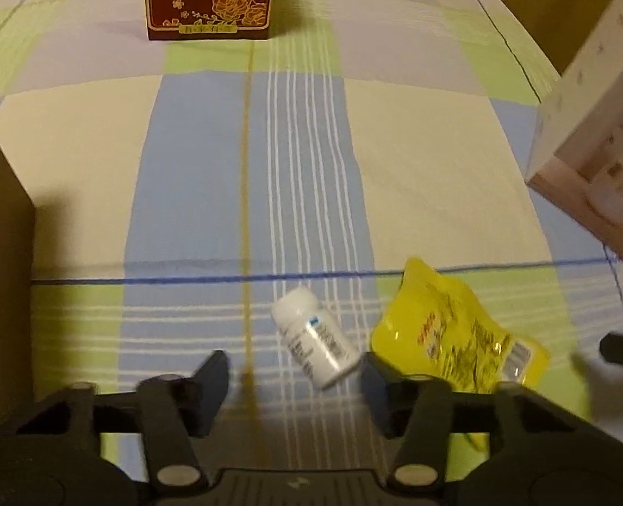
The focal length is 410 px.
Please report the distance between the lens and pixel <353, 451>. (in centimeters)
18.1 centimeters

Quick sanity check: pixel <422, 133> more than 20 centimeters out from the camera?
yes

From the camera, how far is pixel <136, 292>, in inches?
7.8 inches

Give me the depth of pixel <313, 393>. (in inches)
7.5 inches

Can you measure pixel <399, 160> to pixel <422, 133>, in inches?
1.5 inches

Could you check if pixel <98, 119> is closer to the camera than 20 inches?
yes

